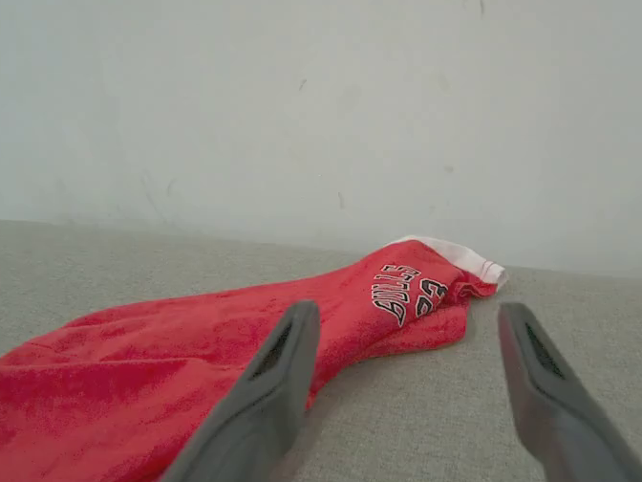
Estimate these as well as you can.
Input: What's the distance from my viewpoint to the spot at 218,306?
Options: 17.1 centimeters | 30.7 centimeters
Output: 30.7 centimeters
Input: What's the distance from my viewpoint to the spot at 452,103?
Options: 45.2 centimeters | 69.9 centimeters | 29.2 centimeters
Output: 45.2 centimeters
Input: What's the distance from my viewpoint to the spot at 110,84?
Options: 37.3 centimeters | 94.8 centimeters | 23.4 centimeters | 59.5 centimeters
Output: 59.5 centimeters
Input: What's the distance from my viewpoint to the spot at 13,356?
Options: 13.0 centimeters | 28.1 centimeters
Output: 28.1 centimeters
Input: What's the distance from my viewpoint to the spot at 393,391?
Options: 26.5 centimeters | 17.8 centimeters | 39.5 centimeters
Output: 26.5 centimeters
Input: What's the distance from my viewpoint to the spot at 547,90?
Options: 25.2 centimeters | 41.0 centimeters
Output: 41.0 centimeters
